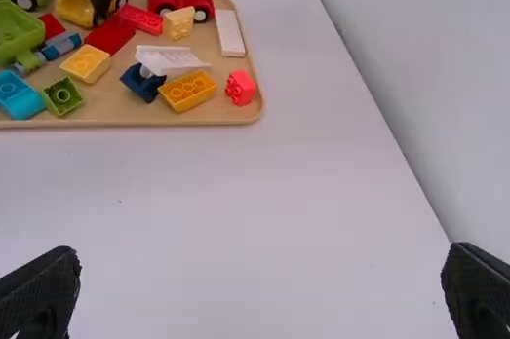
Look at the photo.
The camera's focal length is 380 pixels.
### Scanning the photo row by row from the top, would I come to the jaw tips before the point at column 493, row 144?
No

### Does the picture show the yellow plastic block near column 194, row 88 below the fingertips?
No

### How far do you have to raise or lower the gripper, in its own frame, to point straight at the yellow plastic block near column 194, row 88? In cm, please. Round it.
down by 8

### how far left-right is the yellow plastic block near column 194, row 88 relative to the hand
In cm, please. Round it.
left by 8

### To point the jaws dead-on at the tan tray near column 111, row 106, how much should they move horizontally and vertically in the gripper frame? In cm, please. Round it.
left by 17; down by 9

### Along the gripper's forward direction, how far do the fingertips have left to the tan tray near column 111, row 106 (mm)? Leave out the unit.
324

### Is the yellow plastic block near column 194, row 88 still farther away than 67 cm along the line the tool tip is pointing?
No

